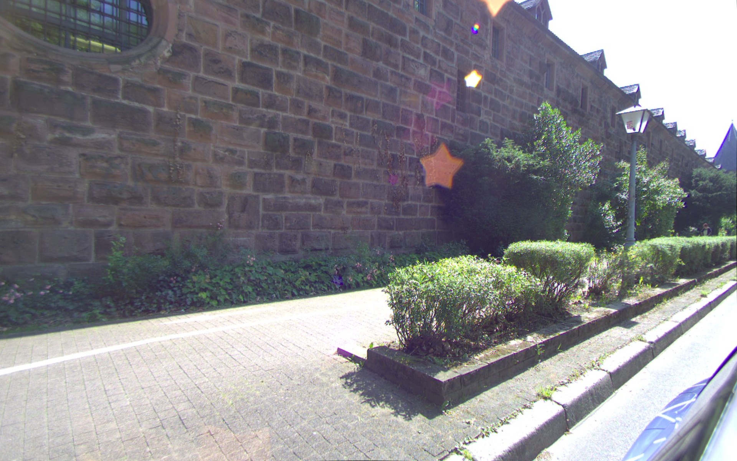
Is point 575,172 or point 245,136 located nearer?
point 245,136

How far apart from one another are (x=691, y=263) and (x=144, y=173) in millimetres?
11832

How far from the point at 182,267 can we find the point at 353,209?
14.1 ft

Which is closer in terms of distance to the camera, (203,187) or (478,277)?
(203,187)

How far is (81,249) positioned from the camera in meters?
5.69

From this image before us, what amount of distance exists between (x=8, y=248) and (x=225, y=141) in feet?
11.4

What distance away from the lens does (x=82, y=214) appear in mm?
5689

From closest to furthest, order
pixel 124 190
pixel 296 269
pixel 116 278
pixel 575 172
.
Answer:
pixel 116 278
pixel 124 190
pixel 296 269
pixel 575 172

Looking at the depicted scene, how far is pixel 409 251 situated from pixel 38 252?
775 cm

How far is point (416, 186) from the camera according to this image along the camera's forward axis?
10.6 m

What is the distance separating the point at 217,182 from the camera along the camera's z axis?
22.9 ft

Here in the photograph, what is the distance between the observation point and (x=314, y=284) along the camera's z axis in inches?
266

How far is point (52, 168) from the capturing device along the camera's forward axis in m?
5.44

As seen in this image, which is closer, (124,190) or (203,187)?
(124,190)

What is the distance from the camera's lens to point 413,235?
10.6 meters

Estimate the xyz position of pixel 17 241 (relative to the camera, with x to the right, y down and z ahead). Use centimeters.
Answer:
(-477, 20, 525)

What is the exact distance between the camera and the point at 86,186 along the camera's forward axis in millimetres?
5748

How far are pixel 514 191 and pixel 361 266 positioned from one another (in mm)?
6095

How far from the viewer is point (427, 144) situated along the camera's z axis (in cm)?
1091

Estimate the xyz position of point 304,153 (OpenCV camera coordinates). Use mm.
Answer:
(-1276, -1502, 8238)

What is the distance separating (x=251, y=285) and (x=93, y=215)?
2537 mm

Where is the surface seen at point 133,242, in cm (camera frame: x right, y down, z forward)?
(-373, 25, 616)

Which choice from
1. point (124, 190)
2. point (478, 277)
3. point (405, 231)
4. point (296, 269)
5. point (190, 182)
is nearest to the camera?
point (124, 190)
